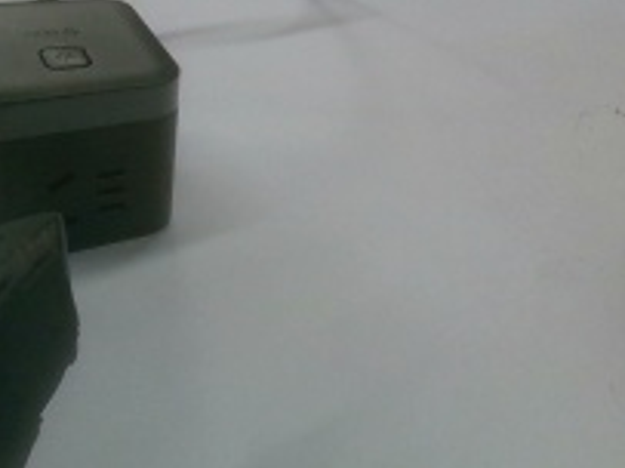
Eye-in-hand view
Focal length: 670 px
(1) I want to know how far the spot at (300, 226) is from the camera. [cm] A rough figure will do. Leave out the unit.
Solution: 24
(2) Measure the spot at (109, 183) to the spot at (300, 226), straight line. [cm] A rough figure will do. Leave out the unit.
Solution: 7
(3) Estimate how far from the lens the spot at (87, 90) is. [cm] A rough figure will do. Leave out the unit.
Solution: 17
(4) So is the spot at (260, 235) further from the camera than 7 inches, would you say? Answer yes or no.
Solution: Yes
